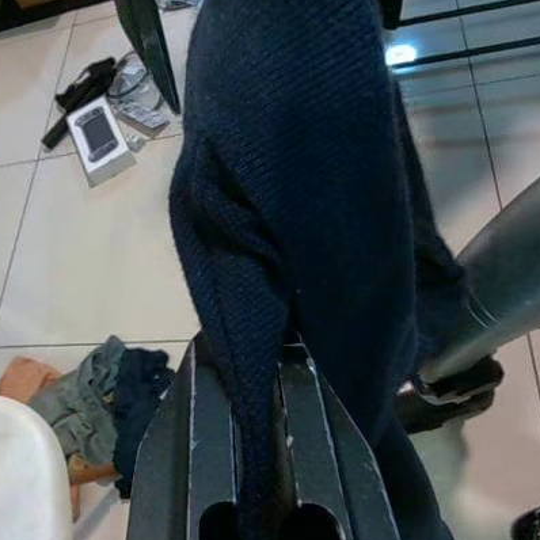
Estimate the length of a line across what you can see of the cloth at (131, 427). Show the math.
Actual size ≈ 25.2 cm
Edge pixels: (117, 487), (150, 351)
Size in pixels = sqrt((150 - 117)^2 + (487 - 351)^2) = 140 px
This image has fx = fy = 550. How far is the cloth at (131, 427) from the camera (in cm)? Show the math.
Depth = focal length * actual size / size in pixels = 550 * 25.2 / 140 = 99.0 cm
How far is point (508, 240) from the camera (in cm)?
41.8
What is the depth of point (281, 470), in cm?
7.0
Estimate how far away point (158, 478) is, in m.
0.07
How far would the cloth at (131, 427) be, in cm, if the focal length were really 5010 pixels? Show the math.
Depth = focal length * actual size / size in pixels = 5010 * 25.2 / 140 = 901.8 cm
